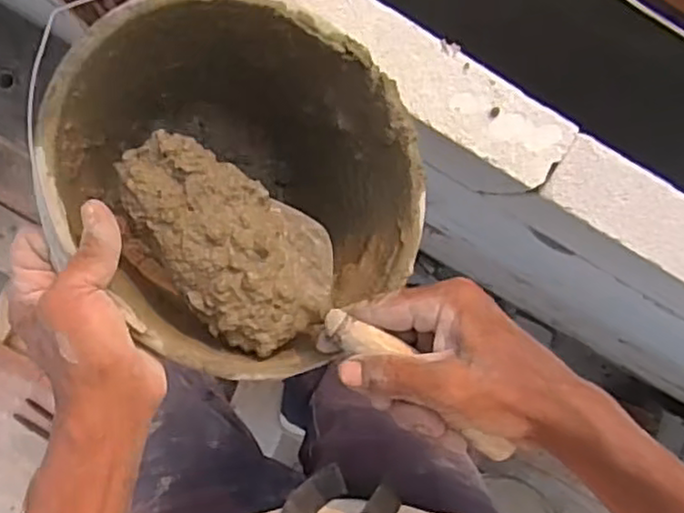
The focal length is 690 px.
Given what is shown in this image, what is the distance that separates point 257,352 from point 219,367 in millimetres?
27

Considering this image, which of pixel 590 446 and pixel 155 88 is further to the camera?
pixel 155 88

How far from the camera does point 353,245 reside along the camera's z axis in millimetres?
538

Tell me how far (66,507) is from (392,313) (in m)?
0.21

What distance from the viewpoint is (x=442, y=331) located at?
0.41 metres

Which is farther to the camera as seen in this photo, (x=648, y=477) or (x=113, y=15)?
(x=113, y=15)

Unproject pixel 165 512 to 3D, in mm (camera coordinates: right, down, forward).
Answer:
(-144, 209, 555)

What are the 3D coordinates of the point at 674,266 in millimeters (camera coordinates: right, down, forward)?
(331, 10, 725)

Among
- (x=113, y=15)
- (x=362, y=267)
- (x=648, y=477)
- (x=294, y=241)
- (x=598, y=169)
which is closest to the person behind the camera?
(x=648, y=477)

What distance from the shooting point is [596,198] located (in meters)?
0.71

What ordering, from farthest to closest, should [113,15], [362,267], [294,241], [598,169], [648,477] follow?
[598,169], [362,267], [294,241], [113,15], [648,477]

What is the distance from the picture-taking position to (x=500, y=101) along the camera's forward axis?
2.251 ft

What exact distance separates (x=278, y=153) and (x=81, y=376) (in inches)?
11.19

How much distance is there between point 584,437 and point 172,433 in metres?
0.41

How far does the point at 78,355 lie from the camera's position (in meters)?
0.37

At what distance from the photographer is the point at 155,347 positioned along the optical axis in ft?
1.39

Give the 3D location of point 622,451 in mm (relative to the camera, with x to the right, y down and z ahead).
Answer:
(147, 103, 379)

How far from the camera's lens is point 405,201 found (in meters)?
0.49

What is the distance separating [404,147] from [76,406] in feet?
0.88

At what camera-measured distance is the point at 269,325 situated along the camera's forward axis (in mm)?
441

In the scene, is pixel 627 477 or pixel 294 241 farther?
pixel 294 241

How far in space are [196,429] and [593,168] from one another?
46.7cm

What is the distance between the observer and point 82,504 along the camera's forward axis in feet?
1.20
